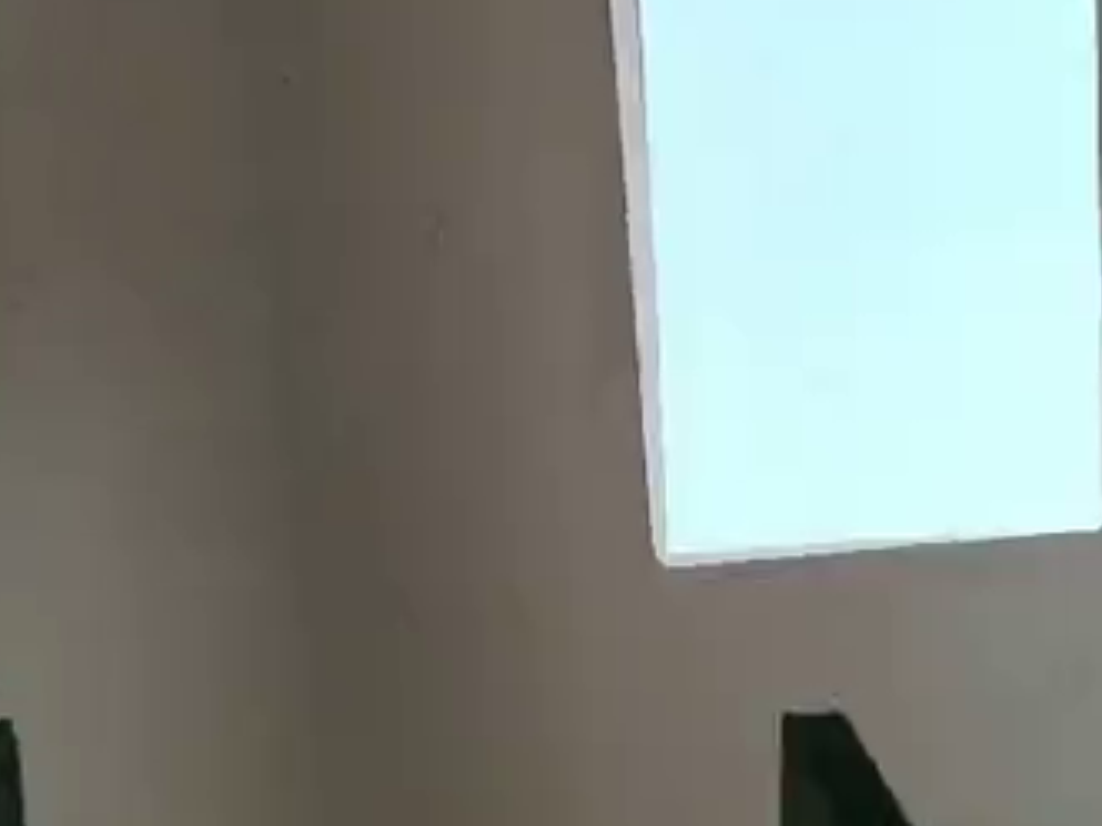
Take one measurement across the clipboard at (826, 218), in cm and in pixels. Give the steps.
Physical span ≈ 22.6 cm
Opposite edges: (626, 232), (1101, 200)
Span in the image = sqrt((1101 - 626)^2 + (232 - 200)^2) = 476 px
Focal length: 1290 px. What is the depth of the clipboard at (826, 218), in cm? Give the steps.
Distance = focal length * physical span / span in the image = 1290 * 22.6 / 476 = 61.2 cm
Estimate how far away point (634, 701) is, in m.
0.627
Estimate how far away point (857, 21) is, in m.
0.601
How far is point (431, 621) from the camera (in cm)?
62.4
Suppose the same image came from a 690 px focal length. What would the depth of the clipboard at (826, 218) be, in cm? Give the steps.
Distance = focal length * physical span / span in the image = 690 * 22.6 / 476 = 32.8 cm
